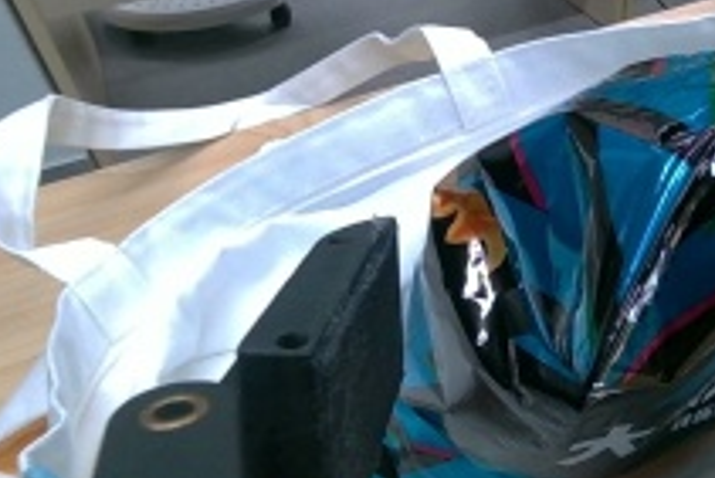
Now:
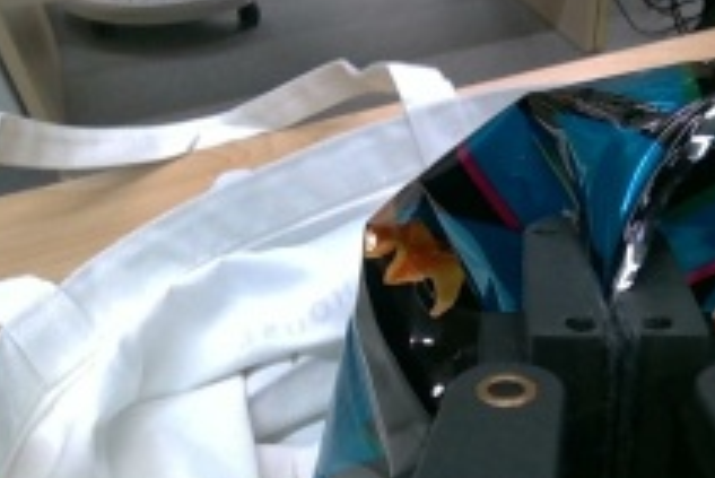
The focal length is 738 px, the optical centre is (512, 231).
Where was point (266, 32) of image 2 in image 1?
[298, 31]
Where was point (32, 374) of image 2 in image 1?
[97, 329]
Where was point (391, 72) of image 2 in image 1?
[425, 35]
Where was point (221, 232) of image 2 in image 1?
[268, 195]
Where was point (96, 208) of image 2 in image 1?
[148, 187]
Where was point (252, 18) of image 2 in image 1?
[284, 19]
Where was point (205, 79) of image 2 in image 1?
[241, 80]
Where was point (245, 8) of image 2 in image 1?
[277, 9]
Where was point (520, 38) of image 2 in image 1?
[548, 23]
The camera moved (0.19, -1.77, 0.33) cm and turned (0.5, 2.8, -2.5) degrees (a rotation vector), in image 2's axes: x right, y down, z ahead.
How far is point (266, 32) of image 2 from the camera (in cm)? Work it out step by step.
In image 1: (298, 31)
Lens distortion: small
Without the rotation = (298, 31) rotated by (-0.5, -2.8, 2.5) degrees = (268, 25)
Parallax in y = 25 - 32 = -7 px, too small to triangulate
Estimated depth ≈ 174.3 cm
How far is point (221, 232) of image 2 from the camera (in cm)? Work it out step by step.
In image 1: (268, 195)
Lens distortion: small
Without the rotation = (268, 195) rotated by (-0.5, -2.8, 2.5) degrees = (229, 189)
Parallax in y = 189 - 232 = -43 px
Pixels from centre = 189 - 231 = -42 px
Depth = (focal length × move down - pixels from centre × move ahead) / parallax = (738 × (-1.77) - (-42) × 0.33) / (-43) = (-1306.26 - (-13.86)) / (-43) = -1292.4 / (-43) = 30.1 cm
